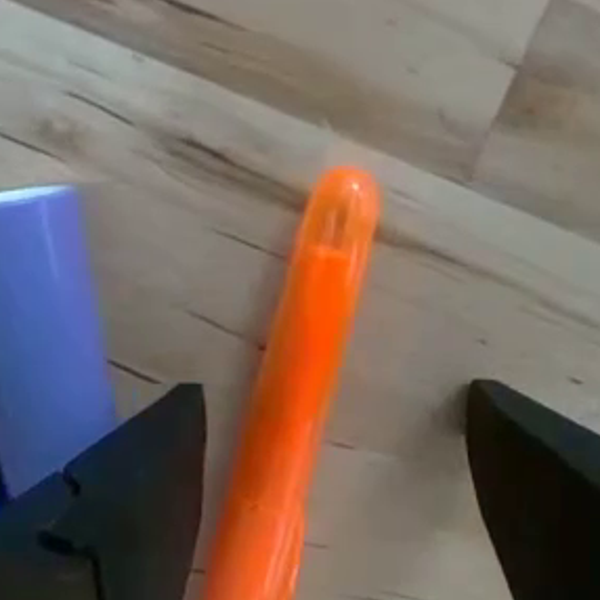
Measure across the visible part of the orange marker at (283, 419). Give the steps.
True size: about 1.2 cm
Edge pixels: (249, 412), (323, 428)
Size in the image = sqrt((323 - 249)^2 + (428 - 412)^2) = 76 px
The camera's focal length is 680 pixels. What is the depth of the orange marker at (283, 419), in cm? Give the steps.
Distance = focal length * true size / size in the image = 680 * 1.2 / 76 = 10.7 cm
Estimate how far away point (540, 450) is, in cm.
8.1
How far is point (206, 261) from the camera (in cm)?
10.3
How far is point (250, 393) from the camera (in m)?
0.109
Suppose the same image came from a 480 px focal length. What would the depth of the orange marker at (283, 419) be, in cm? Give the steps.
Distance = focal length * true size / size in the image = 480 * 1.2 / 76 = 7.6 cm
